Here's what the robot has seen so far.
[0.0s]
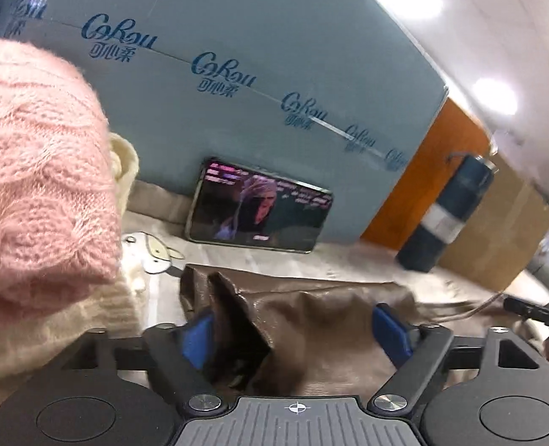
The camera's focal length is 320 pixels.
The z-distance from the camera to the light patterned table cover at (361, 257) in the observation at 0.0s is 16.5 in.
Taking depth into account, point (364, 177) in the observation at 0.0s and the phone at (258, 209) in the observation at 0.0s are 5.9 in apart.
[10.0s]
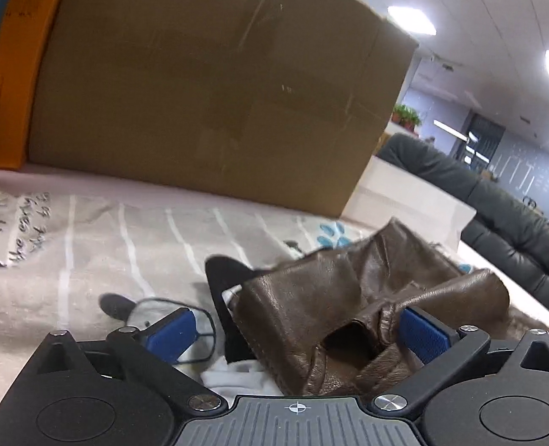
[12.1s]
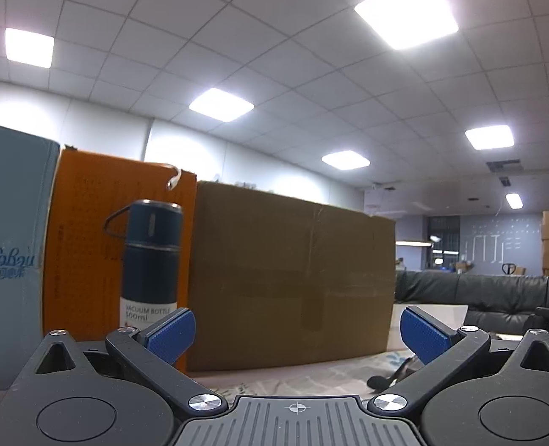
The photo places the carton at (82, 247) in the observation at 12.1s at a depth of 12.1 in.
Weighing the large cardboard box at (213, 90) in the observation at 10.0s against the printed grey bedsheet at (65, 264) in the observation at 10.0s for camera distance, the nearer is the printed grey bedsheet.
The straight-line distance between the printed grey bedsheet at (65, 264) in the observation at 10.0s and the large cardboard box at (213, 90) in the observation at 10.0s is 6.5 in.
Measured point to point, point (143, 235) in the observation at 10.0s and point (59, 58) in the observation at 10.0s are 6.2 in apart.
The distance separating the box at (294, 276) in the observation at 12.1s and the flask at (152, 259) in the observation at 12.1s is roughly 9.2 in.
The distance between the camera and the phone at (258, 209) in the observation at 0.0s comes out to 11.4 in.
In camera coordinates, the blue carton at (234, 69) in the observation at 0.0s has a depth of 8.5 in.
